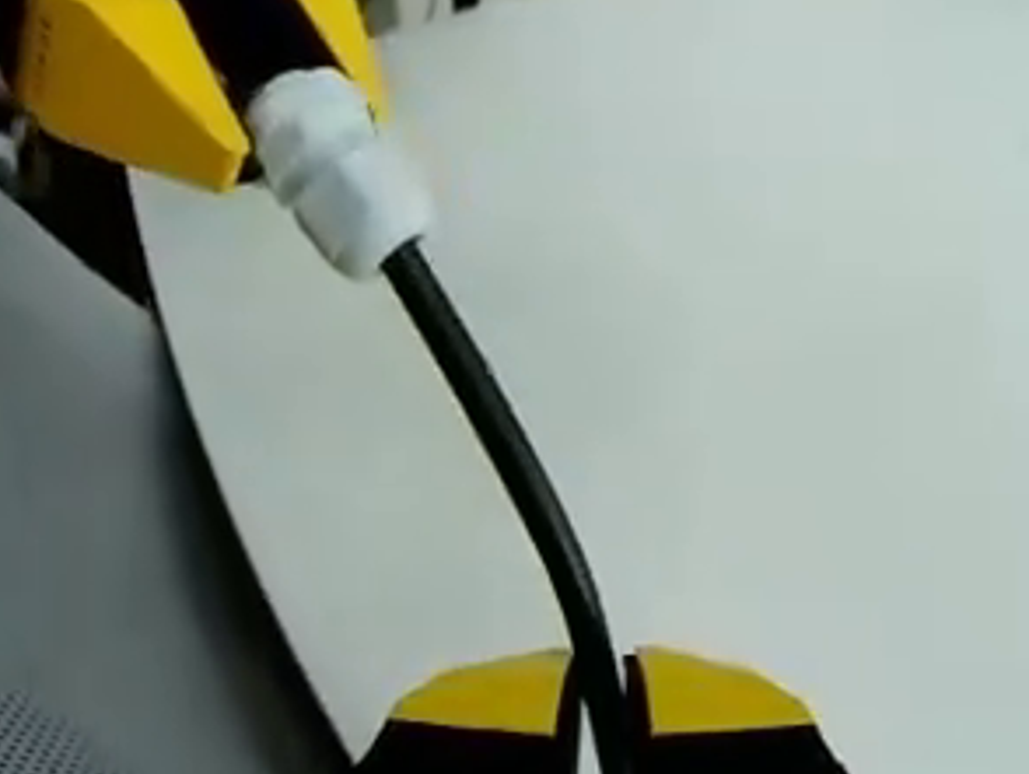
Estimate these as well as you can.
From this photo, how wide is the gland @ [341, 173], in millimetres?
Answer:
18 millimetres.
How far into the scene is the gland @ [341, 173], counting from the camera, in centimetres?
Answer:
10.1 centimetres.
